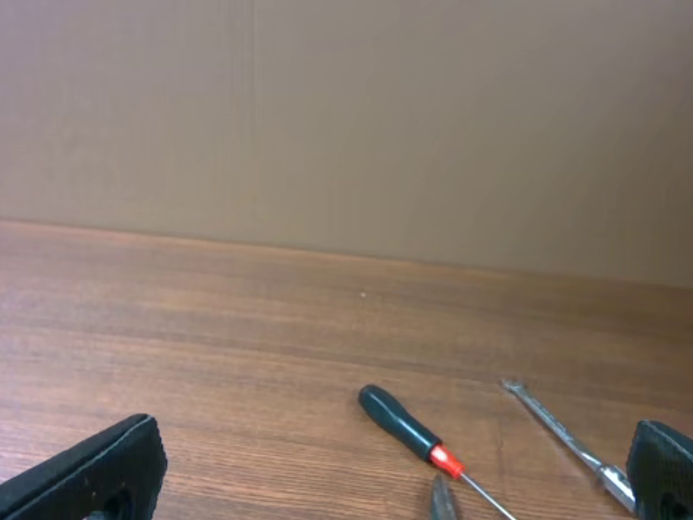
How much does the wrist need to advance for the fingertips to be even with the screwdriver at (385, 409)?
Roughly 206 mm ahead of the tips.
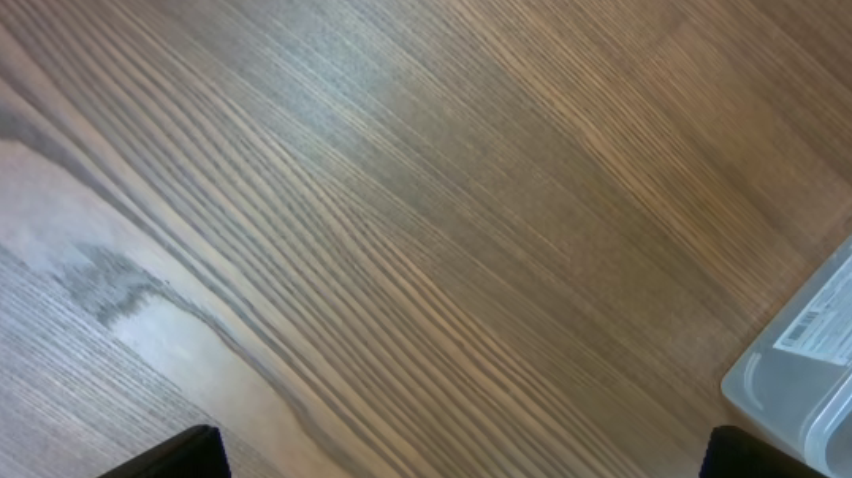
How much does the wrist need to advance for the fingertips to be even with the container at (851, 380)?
Roughly 111 mm ahead of the tips.
